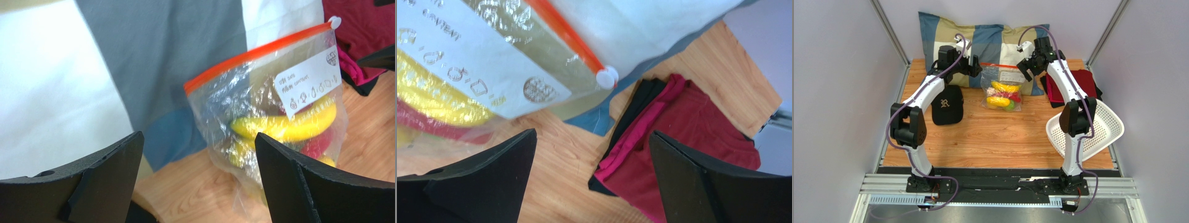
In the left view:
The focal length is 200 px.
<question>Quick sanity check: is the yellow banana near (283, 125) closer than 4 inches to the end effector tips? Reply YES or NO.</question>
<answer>NO</answer>
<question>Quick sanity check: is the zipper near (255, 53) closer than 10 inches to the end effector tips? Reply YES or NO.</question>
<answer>YES</answer>
